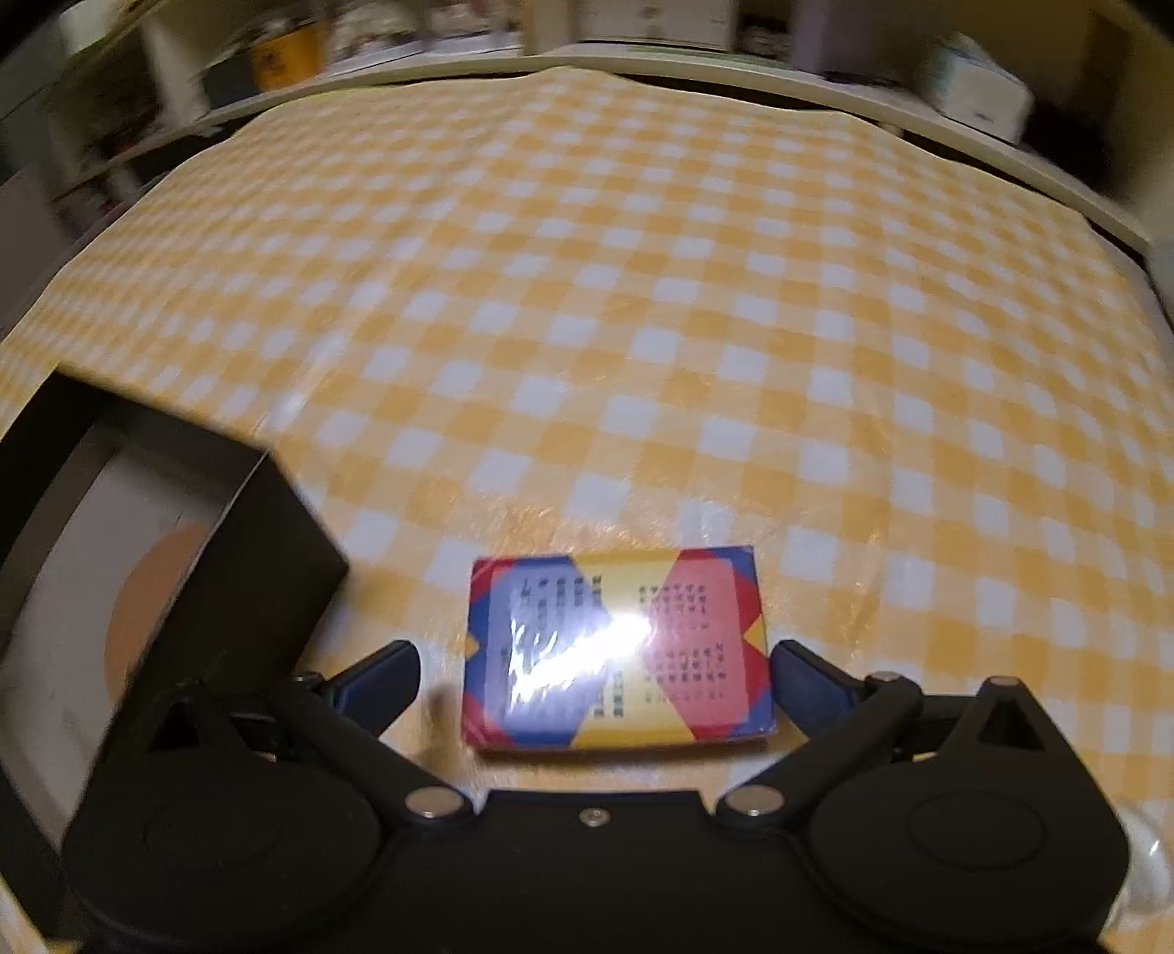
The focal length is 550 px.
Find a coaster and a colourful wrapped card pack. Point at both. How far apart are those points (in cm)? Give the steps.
Coaster: at (147, 594), depth: about 16.4 cm
Colourful wrapped card pack: at (616, 649), depth: about 12.8 cm
Offset across the image: about 19.0 cm
Depth offset = 16.4 - 12.8 = 3.6 cm
Distance = sqrt(offset across the image^2 + depth offset^2) = sqrt(19.0^2 + 3.6^2) = 19.3 cm
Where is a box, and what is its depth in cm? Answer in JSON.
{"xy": [243, 543], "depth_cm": 12.8}
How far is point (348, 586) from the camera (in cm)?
18.0
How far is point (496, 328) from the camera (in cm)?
23.7
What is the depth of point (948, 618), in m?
0.159
